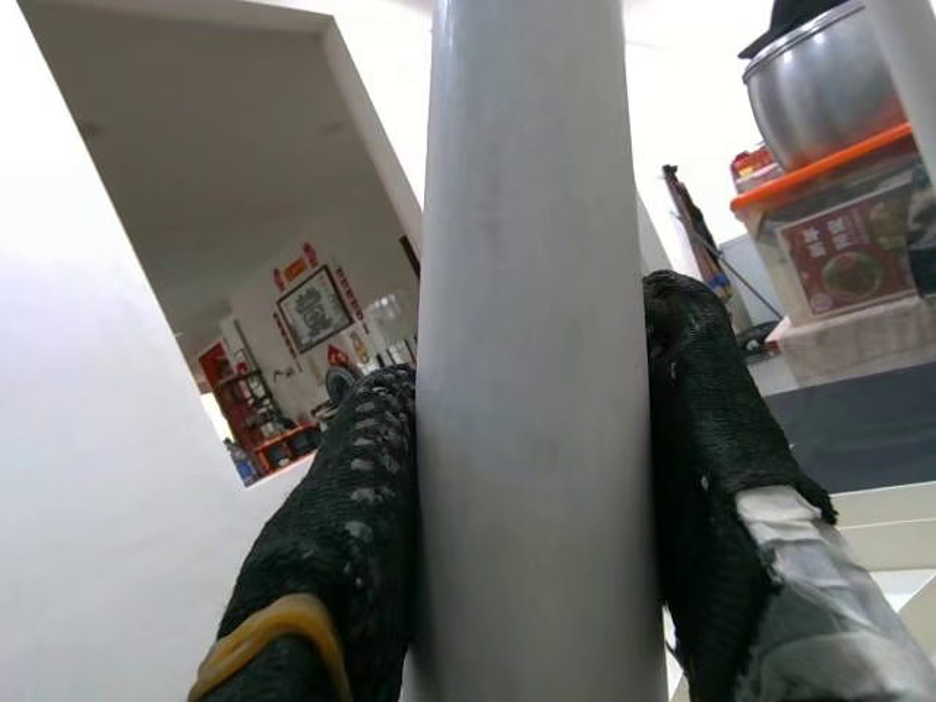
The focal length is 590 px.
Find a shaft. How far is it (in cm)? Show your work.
Pixel: (536, 366)
Endpoints: (420, 354), (644, 348)
Apparent size = sqrt((644 - 420)^2 + (354 - 348)^2) = 224 px
Real size: about 2.8 cm
Distance from the camera = focal length * real size / apparent size = 590 * 2.8 / 224 = 7.4 cm
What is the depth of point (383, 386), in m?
0.080
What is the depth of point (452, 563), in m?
0.069
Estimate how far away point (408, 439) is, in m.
0.075
